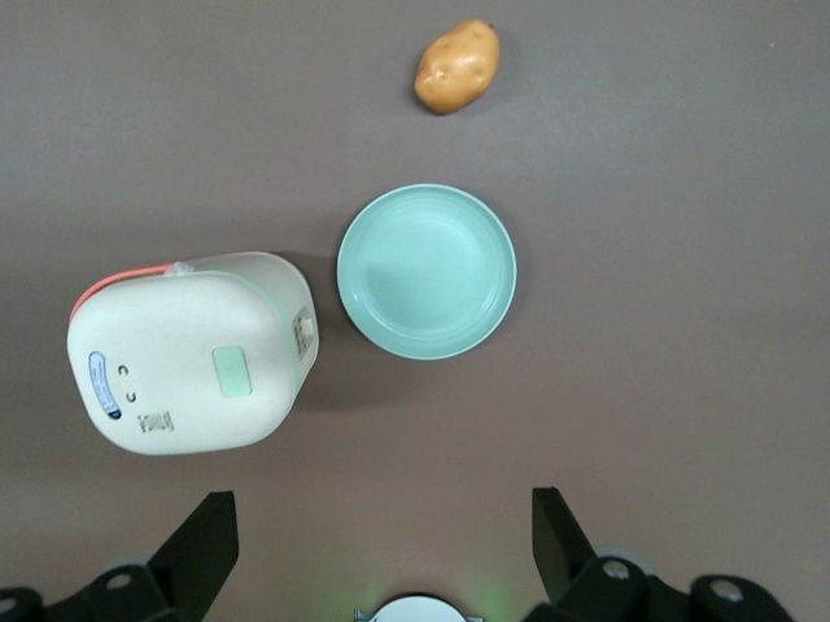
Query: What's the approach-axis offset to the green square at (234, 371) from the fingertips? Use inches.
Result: 10.3in
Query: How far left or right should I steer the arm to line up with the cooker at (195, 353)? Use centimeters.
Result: 18.0cm to the left
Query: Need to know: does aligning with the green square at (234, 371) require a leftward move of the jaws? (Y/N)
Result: Y
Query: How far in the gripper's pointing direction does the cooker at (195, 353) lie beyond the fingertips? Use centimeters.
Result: 26.0cm
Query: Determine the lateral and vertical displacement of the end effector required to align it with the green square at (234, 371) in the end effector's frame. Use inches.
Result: 5.9in to the left; 1.2in down
